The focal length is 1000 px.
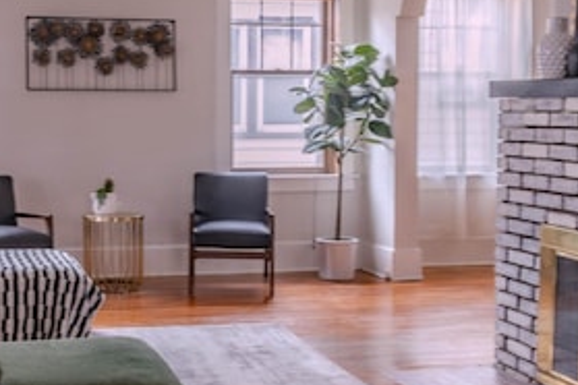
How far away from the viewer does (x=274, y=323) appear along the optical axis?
5.79 meters

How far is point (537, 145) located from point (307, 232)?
3190 millimetres

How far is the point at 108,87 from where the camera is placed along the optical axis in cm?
700

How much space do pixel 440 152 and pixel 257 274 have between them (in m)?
1.71

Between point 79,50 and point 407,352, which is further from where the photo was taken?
point 79,50

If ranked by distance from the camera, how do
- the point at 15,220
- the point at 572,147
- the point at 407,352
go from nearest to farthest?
the point at 572,147 < the point at 407,352 < the point at 15,220

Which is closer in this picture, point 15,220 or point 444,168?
point 15,220

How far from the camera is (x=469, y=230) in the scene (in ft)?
26.2

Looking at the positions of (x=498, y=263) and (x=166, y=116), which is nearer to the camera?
(x=498, y=263)

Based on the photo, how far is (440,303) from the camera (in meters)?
6.50

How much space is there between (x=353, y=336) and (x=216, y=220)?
1681 mm

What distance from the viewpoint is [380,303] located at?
21.3 feet

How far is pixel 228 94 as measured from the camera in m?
7.33

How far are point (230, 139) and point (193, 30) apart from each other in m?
0.85

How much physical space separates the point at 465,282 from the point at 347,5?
220 centimetres

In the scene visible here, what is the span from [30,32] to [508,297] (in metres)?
3.74

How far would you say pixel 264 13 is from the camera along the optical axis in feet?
24.5

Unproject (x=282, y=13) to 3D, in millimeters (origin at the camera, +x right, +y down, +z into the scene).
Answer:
(-50, -1344, 7535)

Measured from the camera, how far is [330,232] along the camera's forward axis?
7697 millimetres

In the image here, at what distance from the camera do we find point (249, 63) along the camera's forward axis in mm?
7465

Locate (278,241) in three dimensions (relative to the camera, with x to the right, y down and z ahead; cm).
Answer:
(-8, 36, 753)

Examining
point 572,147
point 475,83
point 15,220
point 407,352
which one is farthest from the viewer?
point 475,83

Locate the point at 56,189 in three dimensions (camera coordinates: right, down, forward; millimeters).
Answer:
(-1629, -20, 6928)
